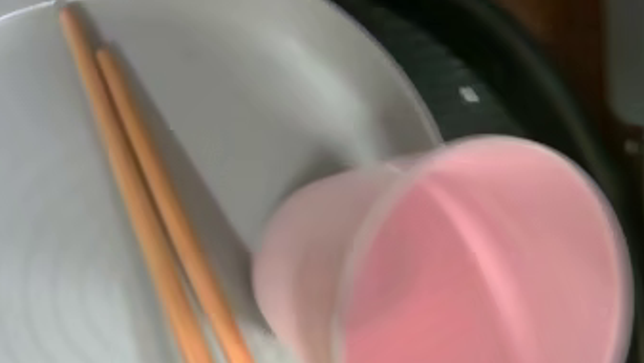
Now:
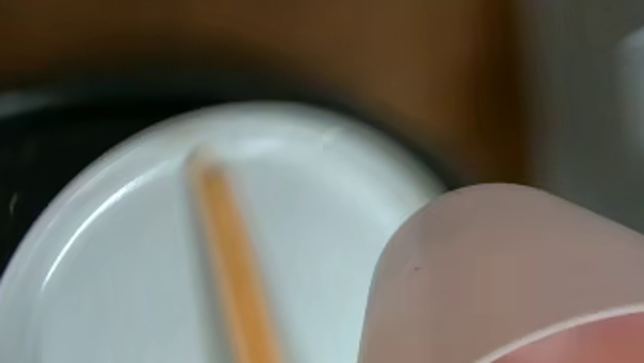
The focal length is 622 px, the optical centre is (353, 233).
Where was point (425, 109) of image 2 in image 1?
out of view
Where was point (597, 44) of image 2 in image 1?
out of view
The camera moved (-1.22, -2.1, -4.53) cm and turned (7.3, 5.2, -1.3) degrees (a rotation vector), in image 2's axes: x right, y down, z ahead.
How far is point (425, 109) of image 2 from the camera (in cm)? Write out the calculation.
In image 1: out of view, so can't triangulate
Depth by eye ≈ 29.4 cm
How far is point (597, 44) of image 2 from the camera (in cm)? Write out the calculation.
In image 1: out of view, so can't triangulate
Depth by eye ≈ 29.0 cm
